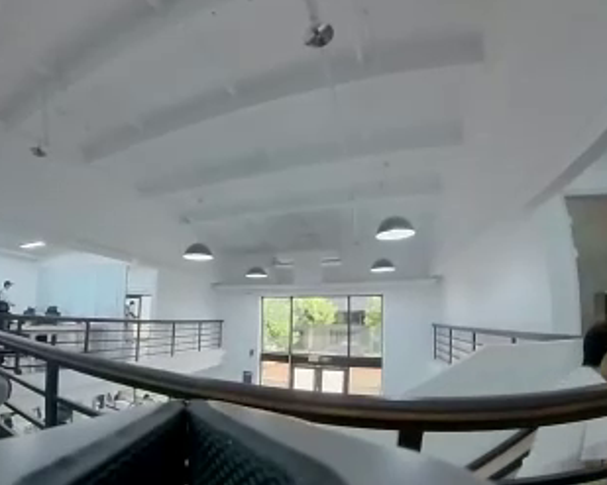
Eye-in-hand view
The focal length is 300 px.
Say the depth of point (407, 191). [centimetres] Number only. 552.4
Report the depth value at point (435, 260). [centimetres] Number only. 669.0
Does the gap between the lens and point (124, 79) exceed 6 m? nope
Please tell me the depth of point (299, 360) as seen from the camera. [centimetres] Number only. 675.0
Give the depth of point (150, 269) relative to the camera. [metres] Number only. 5.309
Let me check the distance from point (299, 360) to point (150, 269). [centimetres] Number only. 396.2
